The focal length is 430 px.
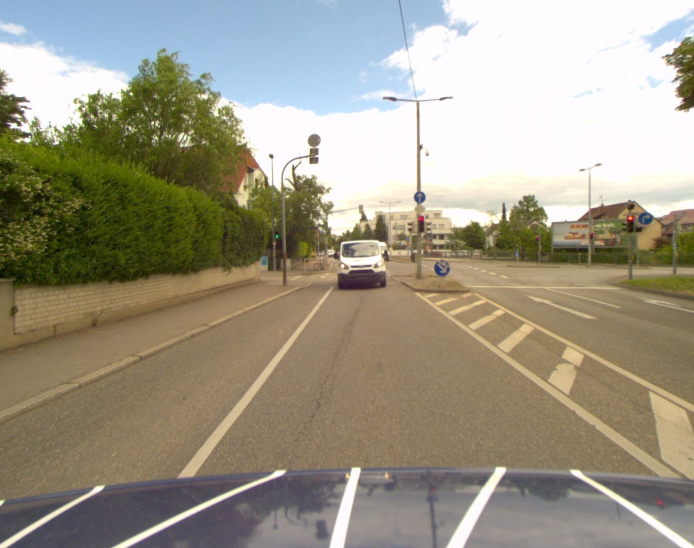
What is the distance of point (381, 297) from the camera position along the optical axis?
13.0 metres

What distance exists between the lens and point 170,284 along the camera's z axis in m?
11.8

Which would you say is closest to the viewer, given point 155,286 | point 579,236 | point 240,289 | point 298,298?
point 155,286

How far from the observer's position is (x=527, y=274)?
2233cm

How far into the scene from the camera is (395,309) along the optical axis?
10386 mm

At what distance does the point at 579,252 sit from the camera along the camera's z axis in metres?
43.5

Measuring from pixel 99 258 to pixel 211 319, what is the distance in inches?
121

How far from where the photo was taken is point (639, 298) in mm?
12394

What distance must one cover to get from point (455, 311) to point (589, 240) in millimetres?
40244

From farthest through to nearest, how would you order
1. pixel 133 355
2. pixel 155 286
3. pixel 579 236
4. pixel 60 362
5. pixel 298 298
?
pixel 579 236
pixel 298 298
pixel 155 286
pixel 133 355
pixel 60 362

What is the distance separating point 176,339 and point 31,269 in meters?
2.64

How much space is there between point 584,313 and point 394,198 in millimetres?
53221

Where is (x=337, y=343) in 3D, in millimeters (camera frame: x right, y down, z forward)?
(-175, 1243, 7840)

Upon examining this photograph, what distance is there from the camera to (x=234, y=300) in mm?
14272

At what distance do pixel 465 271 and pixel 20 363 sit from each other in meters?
21.7

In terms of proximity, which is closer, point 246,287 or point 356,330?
point 356,330

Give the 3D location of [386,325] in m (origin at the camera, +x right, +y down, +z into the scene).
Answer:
(0.78, 1.00, 8.38)

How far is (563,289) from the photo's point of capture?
14.7 meters

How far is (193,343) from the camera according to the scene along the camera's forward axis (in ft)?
27.0

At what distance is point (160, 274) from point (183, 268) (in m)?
1.30

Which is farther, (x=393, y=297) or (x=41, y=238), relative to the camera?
(x=393, y=297)

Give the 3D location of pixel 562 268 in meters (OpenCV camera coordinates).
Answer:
(14.18, -0.42, 27.82)

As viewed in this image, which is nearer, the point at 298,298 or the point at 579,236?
the point at 298,298
